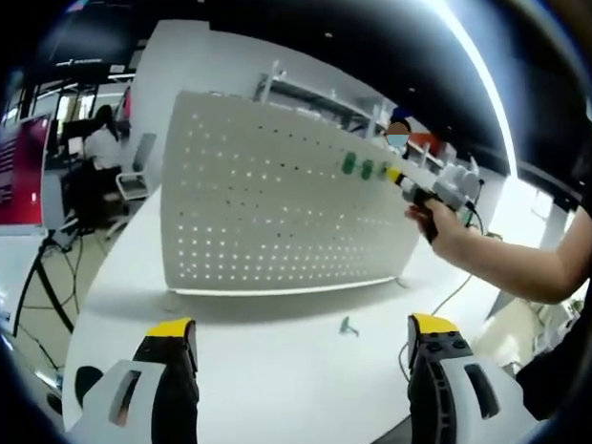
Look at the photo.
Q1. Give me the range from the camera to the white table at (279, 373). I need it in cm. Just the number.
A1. 25.8

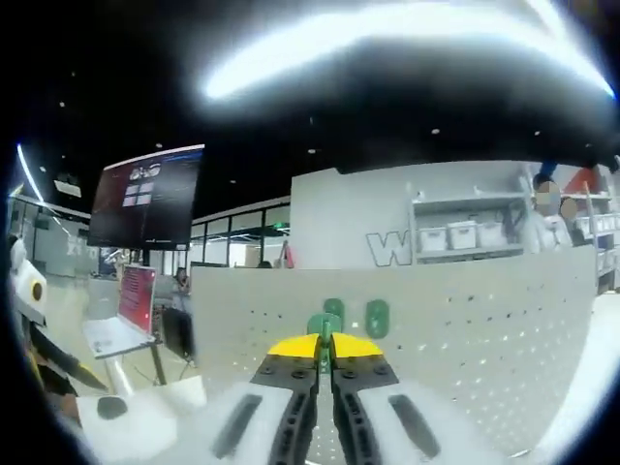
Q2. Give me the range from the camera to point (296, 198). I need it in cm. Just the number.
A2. 319.5

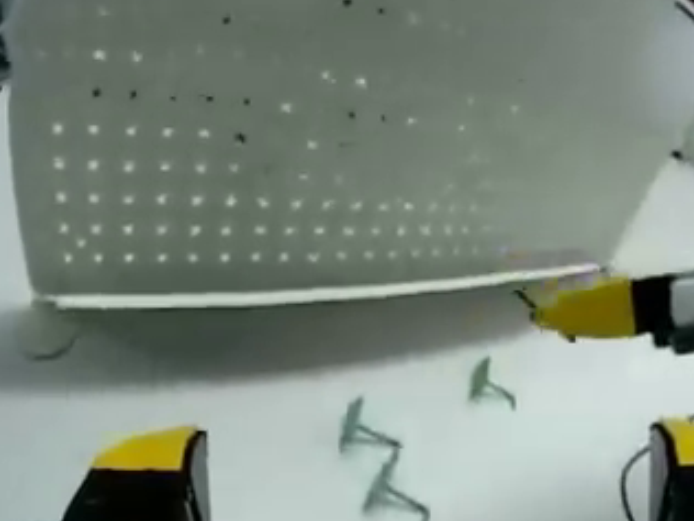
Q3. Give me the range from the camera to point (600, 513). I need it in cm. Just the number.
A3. 28.5

